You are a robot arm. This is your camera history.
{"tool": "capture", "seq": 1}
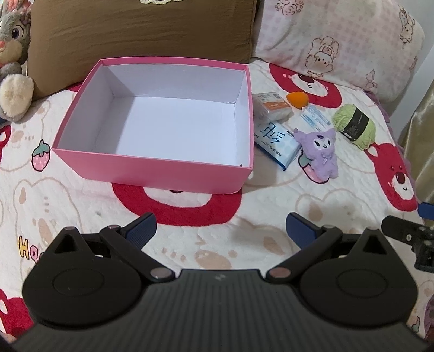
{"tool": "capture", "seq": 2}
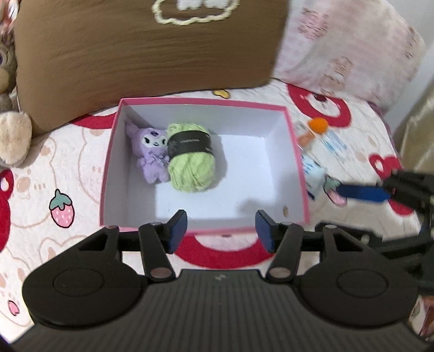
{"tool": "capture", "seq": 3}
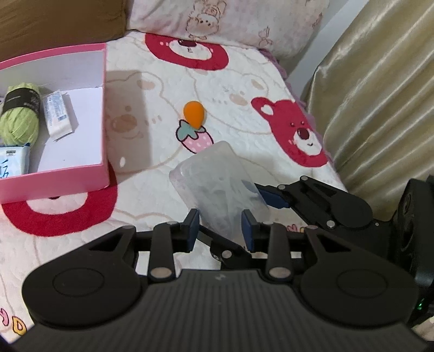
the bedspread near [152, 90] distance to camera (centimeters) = 37.2
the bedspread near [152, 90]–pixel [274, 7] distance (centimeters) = 43.8
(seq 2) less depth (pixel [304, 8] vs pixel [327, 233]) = pixel [327, 233]
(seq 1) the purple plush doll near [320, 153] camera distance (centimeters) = 36.9
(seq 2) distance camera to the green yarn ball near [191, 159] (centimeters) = 31.7
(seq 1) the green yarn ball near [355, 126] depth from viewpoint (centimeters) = 38.9
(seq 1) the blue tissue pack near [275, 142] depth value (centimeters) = 38.9
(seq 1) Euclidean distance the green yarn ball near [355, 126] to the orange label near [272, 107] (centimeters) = 21.6
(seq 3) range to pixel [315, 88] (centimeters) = 73.0
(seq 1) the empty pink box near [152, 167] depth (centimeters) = 25.8
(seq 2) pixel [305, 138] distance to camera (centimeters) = 40.5
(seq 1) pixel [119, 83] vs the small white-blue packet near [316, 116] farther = small white-blue packet near [316, 116]
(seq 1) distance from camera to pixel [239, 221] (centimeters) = 32.1
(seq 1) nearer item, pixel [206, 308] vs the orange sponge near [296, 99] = pixel [206, 308]
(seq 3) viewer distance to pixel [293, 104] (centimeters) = 54.8
